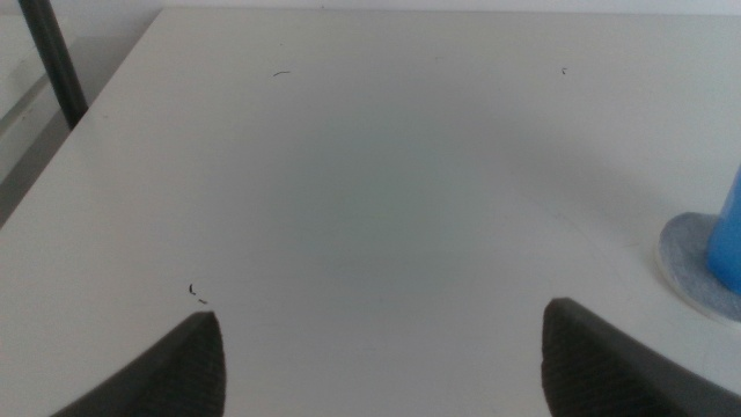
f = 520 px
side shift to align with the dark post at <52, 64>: left: 235 mm
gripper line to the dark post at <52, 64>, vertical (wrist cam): up: 33 mm
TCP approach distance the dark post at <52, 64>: 297 mm
